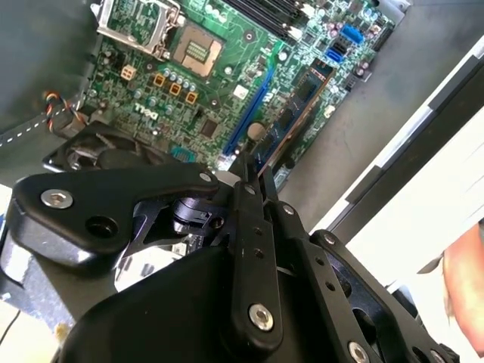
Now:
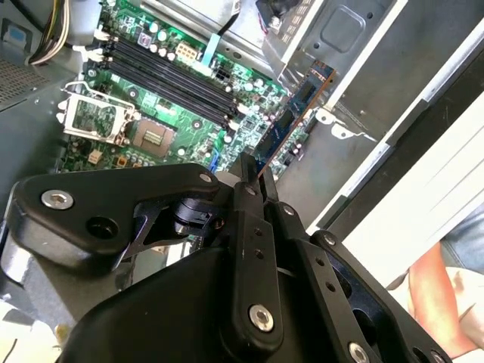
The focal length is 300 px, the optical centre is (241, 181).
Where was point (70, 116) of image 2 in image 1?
[106, 12]
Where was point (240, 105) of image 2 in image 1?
[306, 6]
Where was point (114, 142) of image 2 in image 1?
[152, 54]
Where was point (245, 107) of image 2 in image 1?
[311, 8]
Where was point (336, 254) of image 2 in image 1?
on the gripper
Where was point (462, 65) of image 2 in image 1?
out of view
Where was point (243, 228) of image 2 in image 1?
on the gripper
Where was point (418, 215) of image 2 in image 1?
[481, 169]
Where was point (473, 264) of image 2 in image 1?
out of view
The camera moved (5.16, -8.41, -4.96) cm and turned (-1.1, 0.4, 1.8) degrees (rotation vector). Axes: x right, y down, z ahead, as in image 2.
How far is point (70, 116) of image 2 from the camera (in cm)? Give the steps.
In image 1: (106, 12)
Lens distortion: small
Without the rotation = (106, 12) rotated by (1.1, -0.4, -1.8) degrees = (97, 8)
Shift in y = 8 − 116 = -108 px
Pixels from centre = 8 − 181 = -173 px
Depth = (focal length × move down − pixels from centre × move ahead) / shift = (300 × (-8.41) − (-173) × (-4.96)) / (-108) = (-2523 − 858.08) / (-108) = -3381.08 / (-108) = 31.3 cm
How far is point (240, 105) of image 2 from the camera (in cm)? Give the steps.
In image 1: (306, 6)
Lens distortion: small
Without the rotation = (306, 6) rotated by (1.1, -0.4, -1.8) degrees = (299, -4)
Shift in y = -4 − 105 = -109 px
Pixels from centre = -4 − 181 = -185 px
Depth = (focal length × move down − pixels from centre × move ahead) / shift = (300 × (-8.41) − (-185) × (-4.96)) / (-109) = (-2523 − 917.6) / (-109) = -3440.6 / (-109) = 31.6 cm
